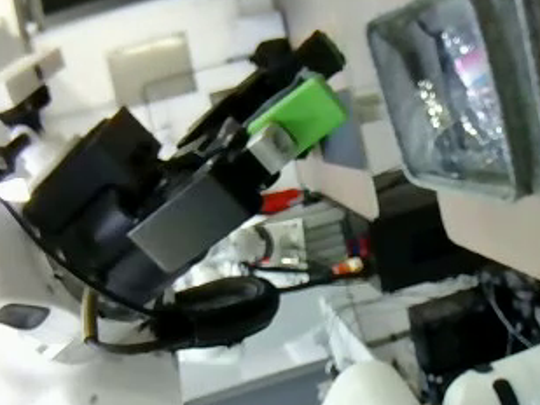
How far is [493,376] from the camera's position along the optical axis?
0.764m

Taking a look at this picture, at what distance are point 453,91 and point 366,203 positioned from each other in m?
1.175

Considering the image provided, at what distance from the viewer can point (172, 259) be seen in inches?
11.78

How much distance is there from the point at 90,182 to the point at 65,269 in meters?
0.045

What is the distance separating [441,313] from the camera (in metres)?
2.771

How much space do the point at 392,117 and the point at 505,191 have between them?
25.5cm

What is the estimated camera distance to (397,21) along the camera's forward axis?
2.608 feet

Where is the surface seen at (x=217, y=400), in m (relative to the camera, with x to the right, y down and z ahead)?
(-0.387, 1.354, 4.301)

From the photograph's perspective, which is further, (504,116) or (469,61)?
(469,61)

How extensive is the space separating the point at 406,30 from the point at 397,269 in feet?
3.887

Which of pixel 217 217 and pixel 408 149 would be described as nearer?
pixel 217 217

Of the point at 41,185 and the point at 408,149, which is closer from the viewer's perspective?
the point at 41,185

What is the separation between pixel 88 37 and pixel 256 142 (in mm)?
4356

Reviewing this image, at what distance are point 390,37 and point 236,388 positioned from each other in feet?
12.517

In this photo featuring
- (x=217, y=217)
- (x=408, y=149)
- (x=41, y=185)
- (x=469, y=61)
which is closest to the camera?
(x=217, y=217)

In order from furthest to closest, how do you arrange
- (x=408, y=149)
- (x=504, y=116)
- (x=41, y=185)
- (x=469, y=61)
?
(x=408, y=149) → (x=469, y=61) → (x=504, y=116) → (x=41, y=185)

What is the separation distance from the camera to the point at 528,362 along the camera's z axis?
2.533ft

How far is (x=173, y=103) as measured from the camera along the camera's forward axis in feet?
14.830

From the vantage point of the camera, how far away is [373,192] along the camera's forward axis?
185.0 centimetres

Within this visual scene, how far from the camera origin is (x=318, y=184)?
2.340 metres

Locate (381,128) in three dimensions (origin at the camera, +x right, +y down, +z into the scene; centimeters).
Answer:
(31.5, -21.6, 182.2)

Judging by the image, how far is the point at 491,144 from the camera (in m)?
0.701

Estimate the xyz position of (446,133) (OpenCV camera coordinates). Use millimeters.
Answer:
(224, -92, 806)
